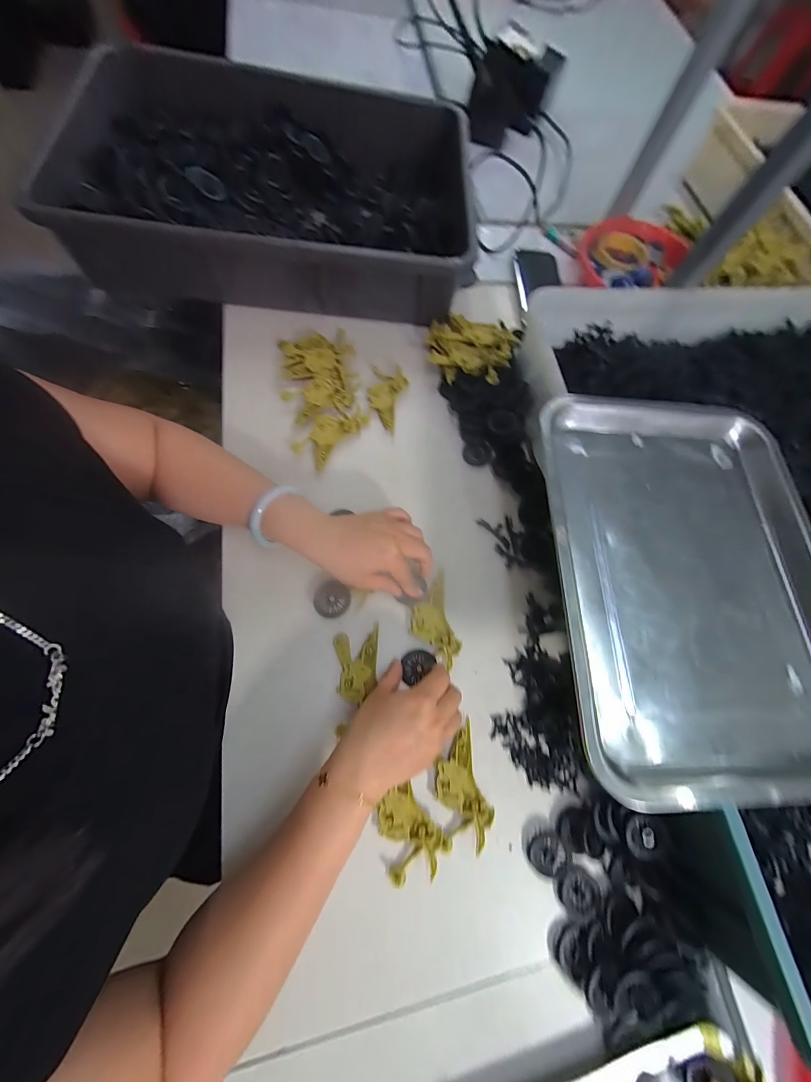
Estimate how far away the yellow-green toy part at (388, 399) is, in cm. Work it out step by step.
Opposite edges: (400, 368), (382, 427)
Physical size ≈ 8.0 cm
Apparent size = √((400 - 382)² + (427 - 368)²) = 62 px
Focal length ≈ 350 px
Depth = focal length × physical size / apparent size = 350 × 8.0 / 62 = 45.2 cm
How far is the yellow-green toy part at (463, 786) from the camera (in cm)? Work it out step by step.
Opposite edges: (466, 717), (477, 854)
Physical size ≈ 12.9 cm
Apparent size = √((477 - 466)² + (854 - 717)²) = 137 px
Depth = focal length × physical size / apparent size = 350 × 12.9 / 137 = 33.0 cm
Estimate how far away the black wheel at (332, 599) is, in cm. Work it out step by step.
Opposite edges: (332, 579), (332, 619)
Physical size ≈ 4.2 cm
Apparent size = 619 - 579 = 40 px
Depth = focal length × physical size / apparent size = 350 × 4.2 / 40 = 36.8 cm
